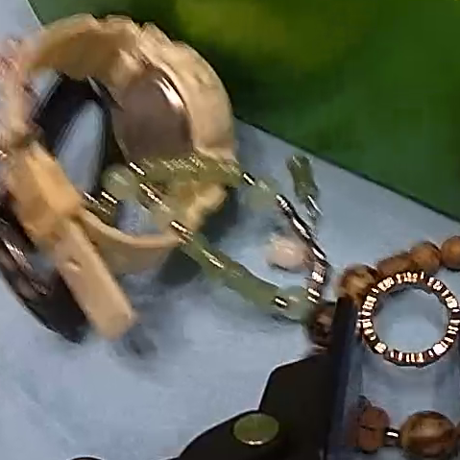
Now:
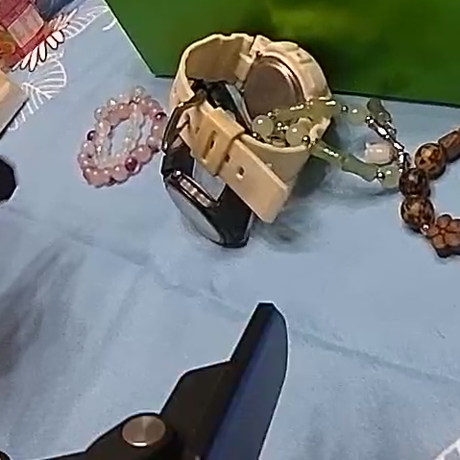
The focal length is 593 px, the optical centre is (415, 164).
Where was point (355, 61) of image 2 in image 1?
[286, 93]
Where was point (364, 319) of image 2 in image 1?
out of view
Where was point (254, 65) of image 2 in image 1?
[138, 75]
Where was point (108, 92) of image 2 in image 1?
out of view
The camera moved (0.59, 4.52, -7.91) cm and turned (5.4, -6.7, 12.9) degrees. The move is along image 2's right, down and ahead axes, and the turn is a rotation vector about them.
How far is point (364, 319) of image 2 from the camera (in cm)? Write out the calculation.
In image 1: out of view, so can't triangulate
Depth by eye ≈ 18.4 cm
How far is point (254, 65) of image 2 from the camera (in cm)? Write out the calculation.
In image 1: (138, 75)
Lens distortion: too large to triangulate
Depth by eye ≈ 23.0 cm
